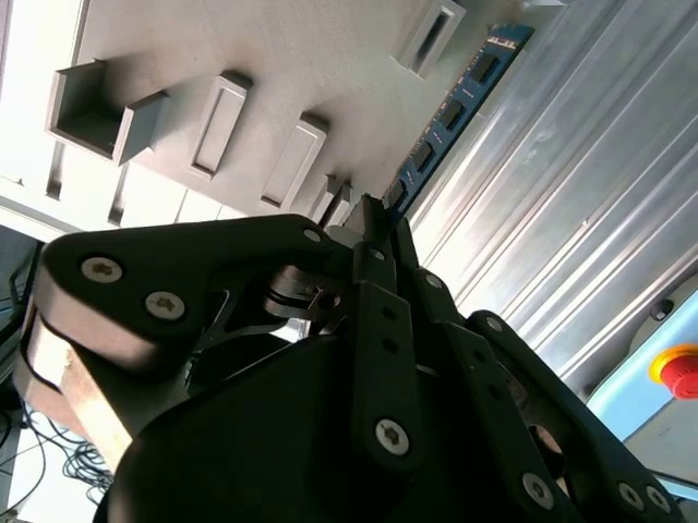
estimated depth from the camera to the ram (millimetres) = 152
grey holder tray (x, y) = x=274, y=45
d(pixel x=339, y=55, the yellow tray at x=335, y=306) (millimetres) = yellow tray not visible
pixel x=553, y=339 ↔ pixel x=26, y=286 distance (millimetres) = 1460
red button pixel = x=682, y=372
